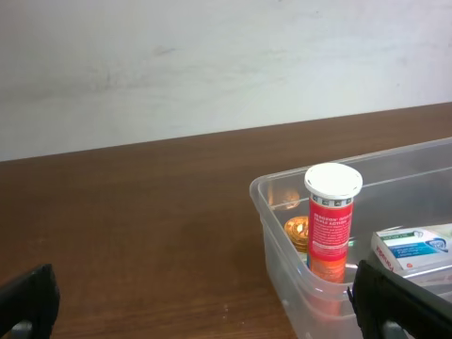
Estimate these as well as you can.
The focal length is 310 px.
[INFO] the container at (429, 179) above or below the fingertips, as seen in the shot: Above
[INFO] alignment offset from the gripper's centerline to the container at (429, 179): Right 236 mm and down 78 mm
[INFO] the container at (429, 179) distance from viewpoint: 322 mm
